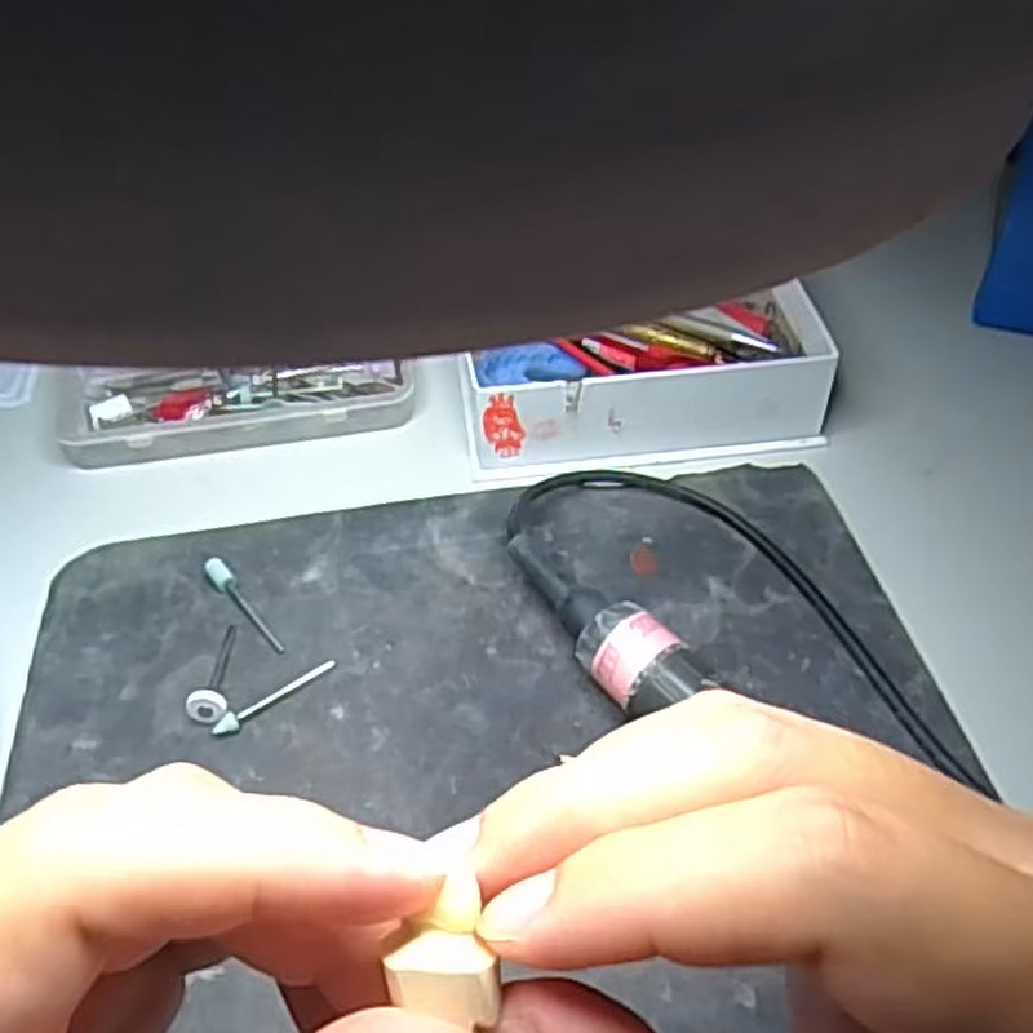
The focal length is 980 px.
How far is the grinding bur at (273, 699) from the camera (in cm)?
32.1
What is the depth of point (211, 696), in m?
0.32
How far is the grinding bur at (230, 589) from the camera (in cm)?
34.7
